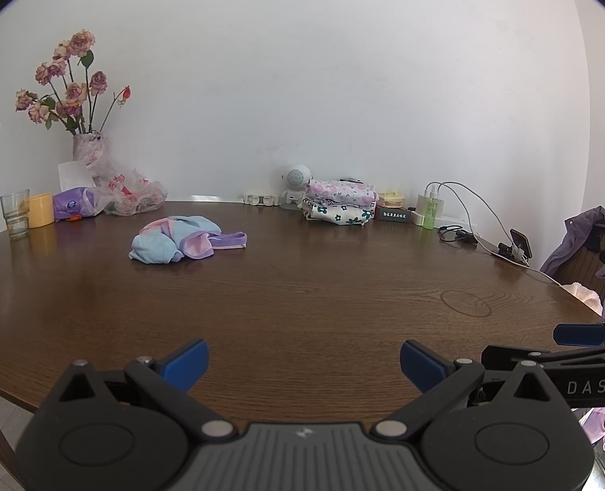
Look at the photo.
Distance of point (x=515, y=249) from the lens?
Approximately 22.3 in.
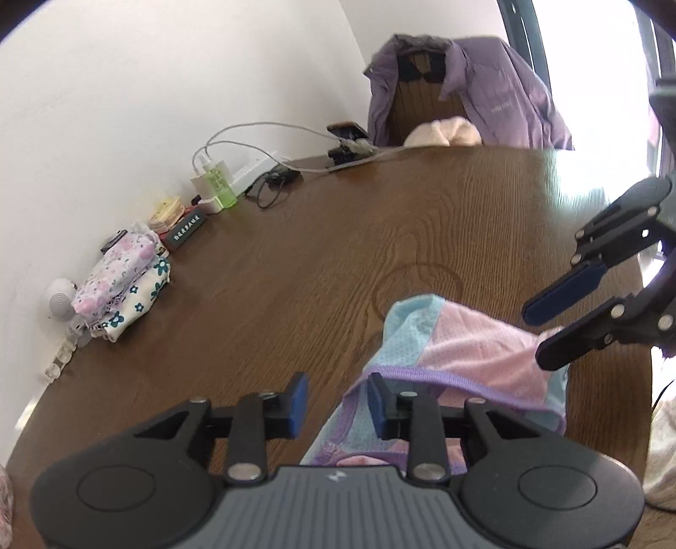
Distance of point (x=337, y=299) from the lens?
Approximately 11.2 in.
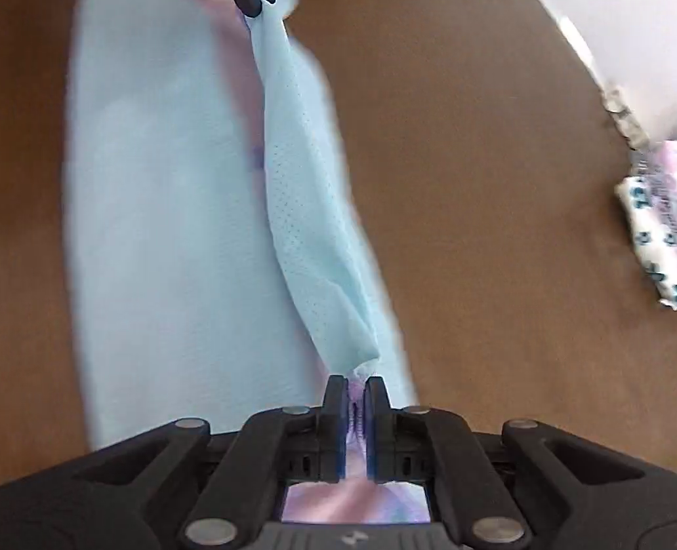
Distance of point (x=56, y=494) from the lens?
Approximately 2.3 in.
